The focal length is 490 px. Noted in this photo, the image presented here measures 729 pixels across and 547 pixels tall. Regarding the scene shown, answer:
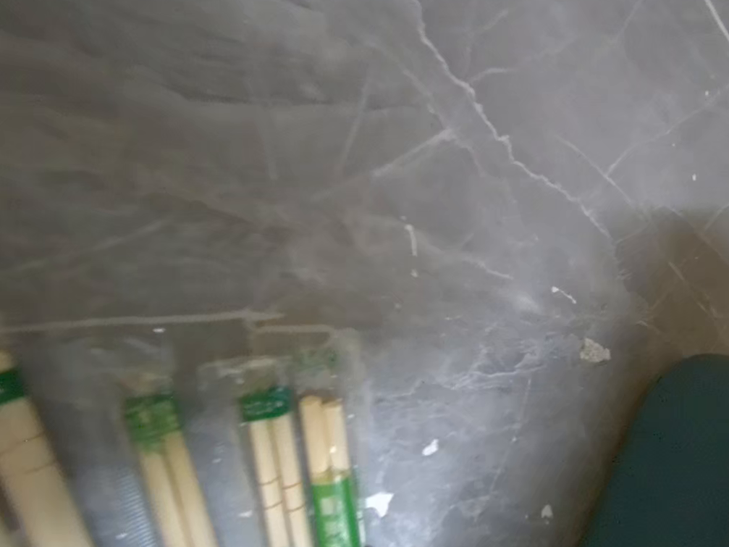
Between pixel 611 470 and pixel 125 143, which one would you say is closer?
pixel 125 143

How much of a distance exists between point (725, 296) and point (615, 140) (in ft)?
0.293

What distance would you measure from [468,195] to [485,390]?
60 millimetres

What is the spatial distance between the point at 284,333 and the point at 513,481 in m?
0.090

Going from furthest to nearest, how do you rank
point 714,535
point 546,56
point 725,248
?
1. point 725,248
2. point 546,56
3. point 714,535

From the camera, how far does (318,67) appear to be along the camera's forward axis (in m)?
0.141

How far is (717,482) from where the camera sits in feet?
0.419

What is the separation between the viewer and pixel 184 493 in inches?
5.10

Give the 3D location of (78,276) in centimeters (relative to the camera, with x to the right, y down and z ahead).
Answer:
(-6.1, 0.1, 12.8)

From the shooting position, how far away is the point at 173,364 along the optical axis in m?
0.132

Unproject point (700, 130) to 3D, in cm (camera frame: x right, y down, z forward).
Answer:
(14.1, -5.8, 18.1)

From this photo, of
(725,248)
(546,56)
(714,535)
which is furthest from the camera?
(725,248)

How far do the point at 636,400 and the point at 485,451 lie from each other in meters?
0.071

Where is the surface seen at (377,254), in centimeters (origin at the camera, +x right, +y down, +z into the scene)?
(0.5, -0.5, 14.5)

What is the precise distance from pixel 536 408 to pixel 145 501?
4.51 inches

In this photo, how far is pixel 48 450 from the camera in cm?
12.5

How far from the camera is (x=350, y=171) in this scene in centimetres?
14.3

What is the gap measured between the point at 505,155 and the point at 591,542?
0.446ft

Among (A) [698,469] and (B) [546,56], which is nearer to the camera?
(A) [698,469]

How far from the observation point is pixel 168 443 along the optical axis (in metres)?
0.129

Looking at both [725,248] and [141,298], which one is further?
[725,248]

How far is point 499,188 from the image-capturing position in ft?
0.510

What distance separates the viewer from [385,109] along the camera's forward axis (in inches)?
5.73
